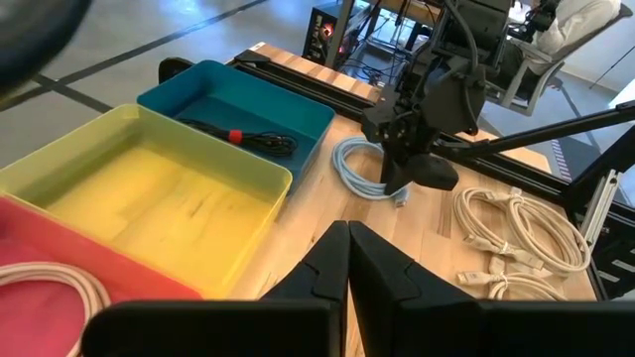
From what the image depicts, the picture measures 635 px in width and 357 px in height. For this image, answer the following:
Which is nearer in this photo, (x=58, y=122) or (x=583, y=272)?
(x=583, y=272)

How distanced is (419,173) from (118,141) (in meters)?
0.412

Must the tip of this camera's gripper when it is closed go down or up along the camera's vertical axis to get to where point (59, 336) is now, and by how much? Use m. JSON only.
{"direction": "down", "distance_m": 0.120}

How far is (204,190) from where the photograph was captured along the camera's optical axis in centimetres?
44.2

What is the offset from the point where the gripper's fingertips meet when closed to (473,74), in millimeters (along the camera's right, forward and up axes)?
(149, 221, 130)

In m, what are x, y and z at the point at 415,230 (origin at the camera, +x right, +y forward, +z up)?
(0.145, 0.488, -0.074)

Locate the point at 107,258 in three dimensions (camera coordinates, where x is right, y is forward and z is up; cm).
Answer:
(-19.6, 29.5, -7.1)

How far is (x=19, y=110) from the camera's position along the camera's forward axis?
165.9 centimetres

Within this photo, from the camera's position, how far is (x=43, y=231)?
308mm

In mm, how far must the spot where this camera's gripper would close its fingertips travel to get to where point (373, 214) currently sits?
390

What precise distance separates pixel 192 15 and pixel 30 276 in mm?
3310

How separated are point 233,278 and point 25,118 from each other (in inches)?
77.69

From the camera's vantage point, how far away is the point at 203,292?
28.2cm

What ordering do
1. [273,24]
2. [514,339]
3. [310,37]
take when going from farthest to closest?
[273,24]
[310,37]
[514,339]

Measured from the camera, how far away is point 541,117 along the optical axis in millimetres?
3225

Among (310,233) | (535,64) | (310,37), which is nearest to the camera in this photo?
(310,233)

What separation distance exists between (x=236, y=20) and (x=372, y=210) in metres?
3.268

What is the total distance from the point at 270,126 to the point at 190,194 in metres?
0.214

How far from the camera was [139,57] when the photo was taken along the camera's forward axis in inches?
90.37

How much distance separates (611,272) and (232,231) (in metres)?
0.776

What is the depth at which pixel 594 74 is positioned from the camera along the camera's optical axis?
4141 millimetres

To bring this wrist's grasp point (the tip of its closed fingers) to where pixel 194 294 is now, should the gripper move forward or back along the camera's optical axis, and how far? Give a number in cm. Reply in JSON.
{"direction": "forward", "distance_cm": 17.0}

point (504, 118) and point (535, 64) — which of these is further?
point (504, 118)

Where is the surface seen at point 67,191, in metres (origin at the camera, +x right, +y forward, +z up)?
(-0.304, 0.385, -0.012)

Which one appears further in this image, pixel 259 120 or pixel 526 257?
pixel 259 120

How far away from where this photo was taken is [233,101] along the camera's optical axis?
60.4 cm

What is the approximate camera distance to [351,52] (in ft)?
9.132
